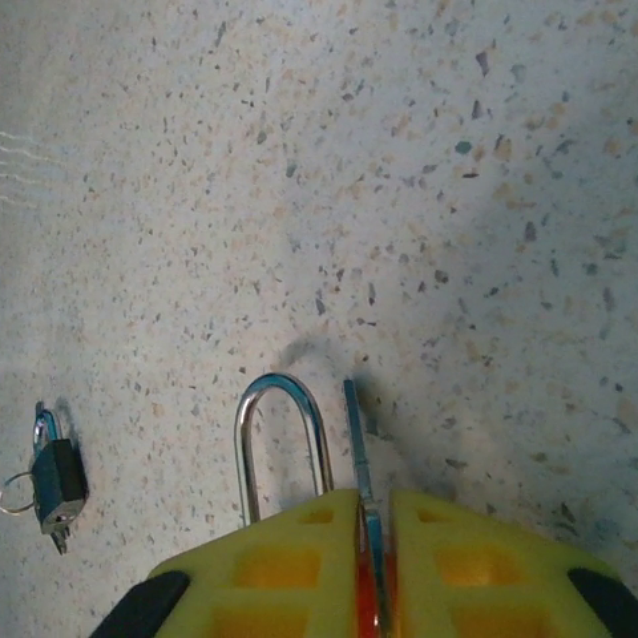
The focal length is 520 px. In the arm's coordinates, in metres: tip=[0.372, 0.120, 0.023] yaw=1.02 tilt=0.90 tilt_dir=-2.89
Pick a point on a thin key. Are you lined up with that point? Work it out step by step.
Thin key: at (358, 445)
Going straight down, the gripper lands at: (416, 505)
Error right in the picture: about -0.007 m
Error up in the picture: about 0.012 m
Picture right, in the arm's axes = (cos(yaw), sin(yaw)) = (cos(1.02), sin(1.02)) = (0.523, 0.852)
Picture up, in the arm's axes = (-sin(yaw), cos(yaw)) = (-0.852, 0.523)
Move = error right * picture right + error up * picture up = -0.007 * (0.523, 0.852) + 0.012 * (-0.852, 0.523) = (-0.014, 0.000) m
New position = tip + move = (0.372, 0.120) + (-0.014, 0.000) = (0.358, 0.120) m
Length of the move = sqrt((-0.014)^2 + 0.000^2) = 0.014 m
Lined up (within 0.02 m)? 0.014 < 0.02, so yes
